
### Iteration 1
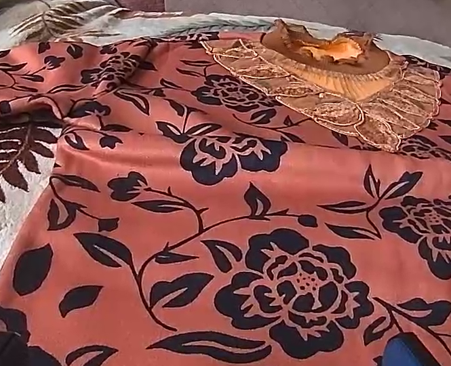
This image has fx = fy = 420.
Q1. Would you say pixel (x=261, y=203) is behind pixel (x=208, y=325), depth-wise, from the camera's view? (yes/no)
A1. yes


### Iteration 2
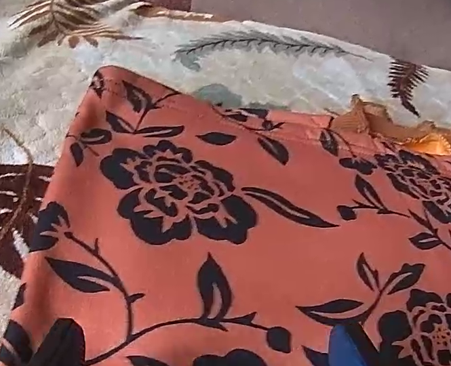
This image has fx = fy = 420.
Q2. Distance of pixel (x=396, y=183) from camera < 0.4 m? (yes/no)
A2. yes

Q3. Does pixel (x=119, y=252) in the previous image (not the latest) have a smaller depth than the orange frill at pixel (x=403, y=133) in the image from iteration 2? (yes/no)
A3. yes

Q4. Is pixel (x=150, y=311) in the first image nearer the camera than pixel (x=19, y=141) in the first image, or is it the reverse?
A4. pixel (x=150, y=311) in the first image

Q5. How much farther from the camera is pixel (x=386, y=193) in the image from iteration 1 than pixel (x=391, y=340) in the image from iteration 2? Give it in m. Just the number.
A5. 0.093

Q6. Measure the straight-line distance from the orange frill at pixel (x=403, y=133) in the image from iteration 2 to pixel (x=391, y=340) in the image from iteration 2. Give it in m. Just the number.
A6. 0.217

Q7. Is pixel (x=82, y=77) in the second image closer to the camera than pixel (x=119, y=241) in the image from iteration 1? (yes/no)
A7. no

